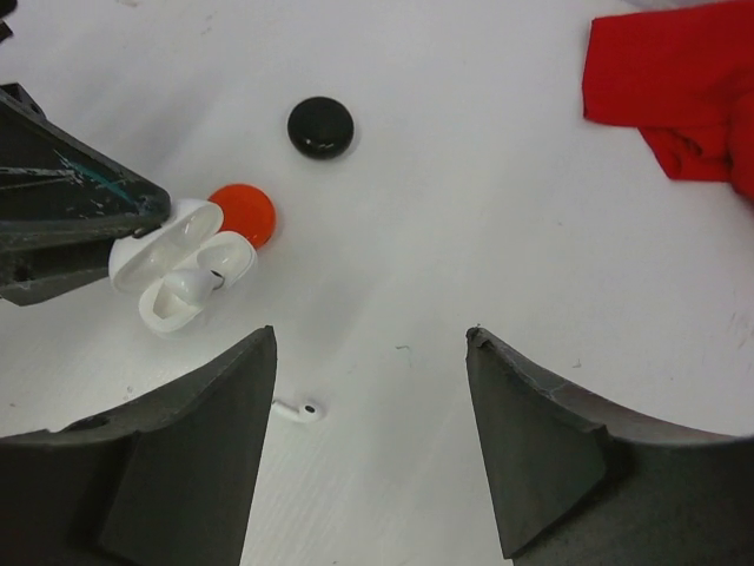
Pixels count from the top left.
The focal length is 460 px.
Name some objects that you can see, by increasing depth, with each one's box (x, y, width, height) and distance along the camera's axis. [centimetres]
- white earbud: [272, 399, 52, 24], 28.4 cm
- orange round disc: [209, 184, 67, 65], 30.8 cm
- black round disc: [287, 97, 68, 62], 33.3 cm
- red cloth: [583, 0, 171, 198], 37.5 cm

